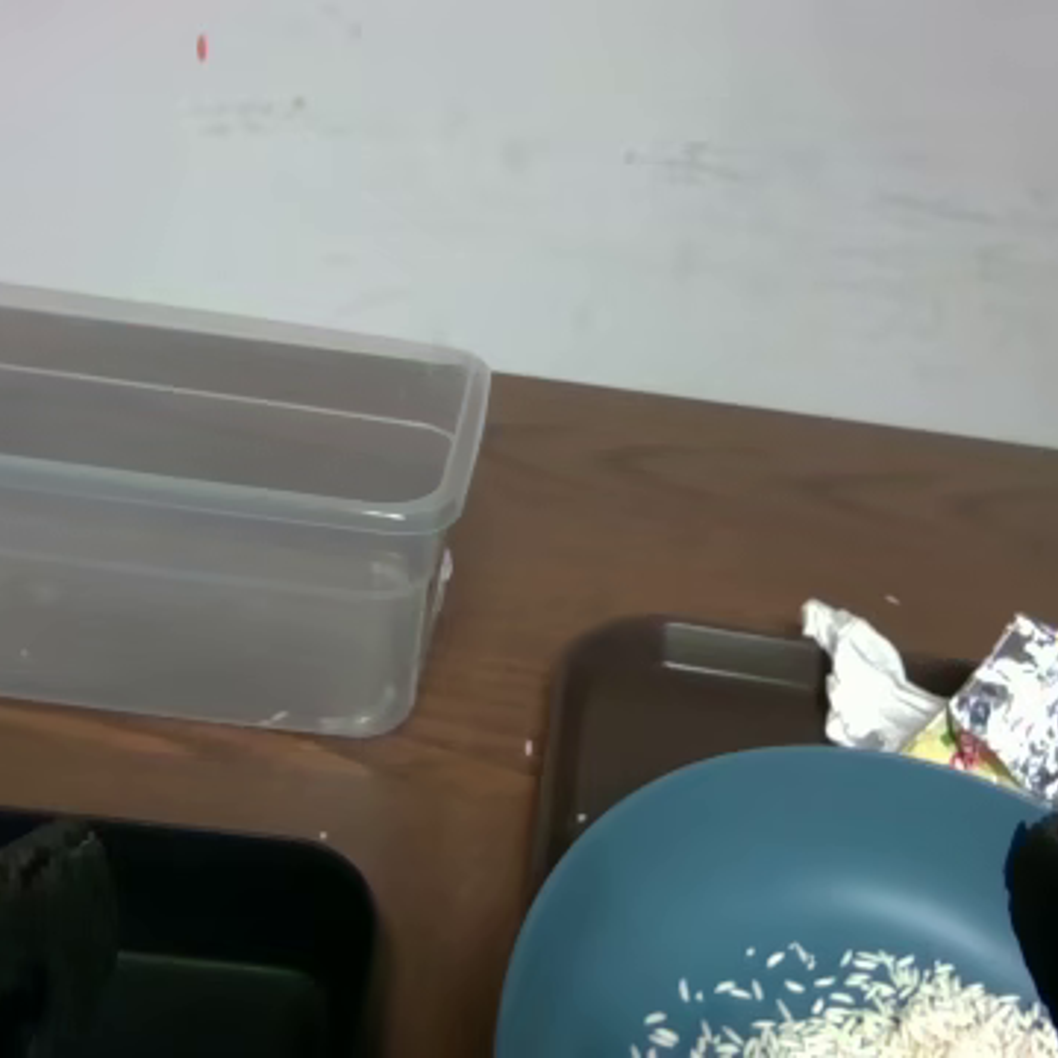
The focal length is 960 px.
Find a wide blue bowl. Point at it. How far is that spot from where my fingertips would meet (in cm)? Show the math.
Where the fingertips would meet: at (548, 869), depth ≈ 9.5 cm
Wide blue bowl: at (821, 847), depth ≈ 28.9 cm
Forward = object depth − fingertip depth = 28.9 − 9.5 = 19.4 cm
Right of the fingertips ≈ 8.1 cm
Down from the fingertips ≈ 6.2 cm
Straight-line distance = √(forward² + right² + down²) = √(19.4² + 8.1² + 6.2²) = 21.9 cm
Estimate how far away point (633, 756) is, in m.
0.331
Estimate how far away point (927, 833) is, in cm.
28.9
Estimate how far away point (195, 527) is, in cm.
26.8
